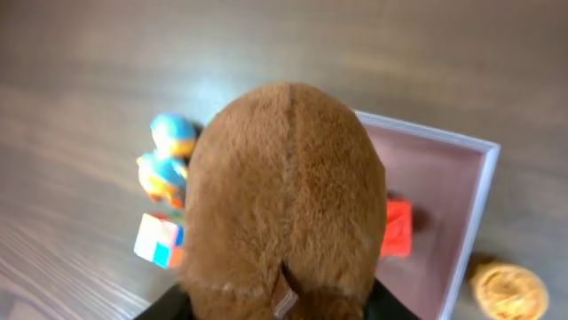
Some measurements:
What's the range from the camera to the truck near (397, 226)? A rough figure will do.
0.24 meters
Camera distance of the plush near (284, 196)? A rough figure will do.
0.08 meters
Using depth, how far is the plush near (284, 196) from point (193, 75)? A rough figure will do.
0.37 meters
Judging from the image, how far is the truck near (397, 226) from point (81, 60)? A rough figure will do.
0.54 meters
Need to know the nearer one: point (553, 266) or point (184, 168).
point (553, 266)
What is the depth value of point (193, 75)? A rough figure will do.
0.41 meters
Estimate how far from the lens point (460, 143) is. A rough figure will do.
0.22 meters
